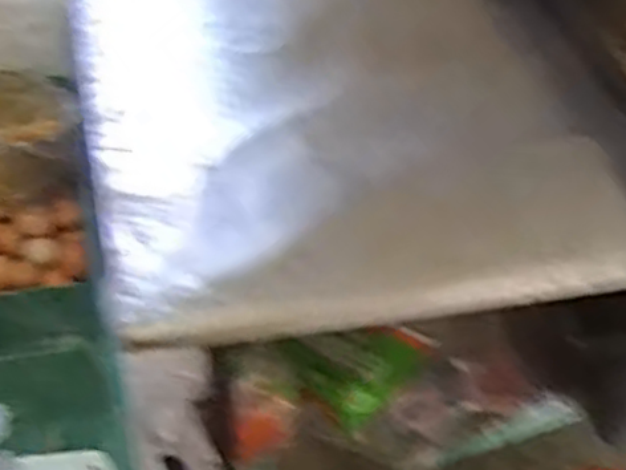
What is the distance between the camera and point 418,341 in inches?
58.23

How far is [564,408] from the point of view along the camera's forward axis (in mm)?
1542

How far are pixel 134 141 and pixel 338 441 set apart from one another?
0.717 metres

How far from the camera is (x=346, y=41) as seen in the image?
101.6cm

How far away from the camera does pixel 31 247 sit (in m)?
1.120

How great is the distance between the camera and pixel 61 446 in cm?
107.0

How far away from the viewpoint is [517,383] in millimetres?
1541

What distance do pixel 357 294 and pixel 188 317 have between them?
0.151 m

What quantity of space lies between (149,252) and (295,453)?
0.685m

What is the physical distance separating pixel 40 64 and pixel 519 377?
91.2cm

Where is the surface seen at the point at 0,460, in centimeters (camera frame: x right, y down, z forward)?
(-34.7, 24.9, 97.0)

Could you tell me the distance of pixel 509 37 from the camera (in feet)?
3.458

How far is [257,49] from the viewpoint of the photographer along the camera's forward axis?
101.9 cm

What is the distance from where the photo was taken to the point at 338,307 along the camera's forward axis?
31.76 inches

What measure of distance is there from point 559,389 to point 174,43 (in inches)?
35.64

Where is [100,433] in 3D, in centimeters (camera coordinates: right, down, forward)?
(-26.0, 24.2, 107.8)

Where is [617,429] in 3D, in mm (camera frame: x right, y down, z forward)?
(488, 317, 1518)
